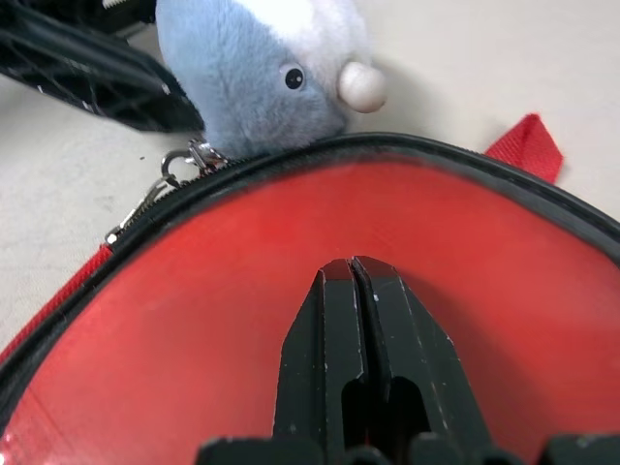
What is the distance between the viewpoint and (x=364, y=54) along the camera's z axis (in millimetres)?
119

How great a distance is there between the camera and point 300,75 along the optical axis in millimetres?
109

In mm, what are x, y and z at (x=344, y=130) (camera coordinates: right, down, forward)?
(13, -33, 123)

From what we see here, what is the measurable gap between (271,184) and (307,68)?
35 millimetres

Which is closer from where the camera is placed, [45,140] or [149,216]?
[149,216]

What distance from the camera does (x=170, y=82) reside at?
12.0 cm

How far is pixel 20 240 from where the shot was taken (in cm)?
15.0

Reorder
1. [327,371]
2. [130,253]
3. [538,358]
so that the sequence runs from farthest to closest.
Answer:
1. [130,253]
2. [538,358]
3. [327,371]

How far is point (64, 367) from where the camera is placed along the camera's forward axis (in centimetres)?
10.4

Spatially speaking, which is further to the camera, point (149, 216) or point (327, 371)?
point (149, 216)

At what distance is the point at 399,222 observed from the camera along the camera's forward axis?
11.1 cm

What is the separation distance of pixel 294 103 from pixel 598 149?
0.107 metres

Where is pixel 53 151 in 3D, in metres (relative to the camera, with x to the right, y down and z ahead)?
(-0.117, -0.038, 0.176)

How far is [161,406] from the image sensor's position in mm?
97

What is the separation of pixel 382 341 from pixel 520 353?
0.152ft

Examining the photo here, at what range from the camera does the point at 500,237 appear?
106mm

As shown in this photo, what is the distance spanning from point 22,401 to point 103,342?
0.97 inches

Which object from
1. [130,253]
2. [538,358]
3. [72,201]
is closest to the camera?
[538,358]

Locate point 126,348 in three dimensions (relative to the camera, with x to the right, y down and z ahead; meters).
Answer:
(-0.050, 0.032, 0.105)

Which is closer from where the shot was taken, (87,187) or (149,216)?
(149,216)

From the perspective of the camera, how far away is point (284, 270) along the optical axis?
0.352 ft

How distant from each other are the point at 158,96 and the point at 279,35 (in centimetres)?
4.6

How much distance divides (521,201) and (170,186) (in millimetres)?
121
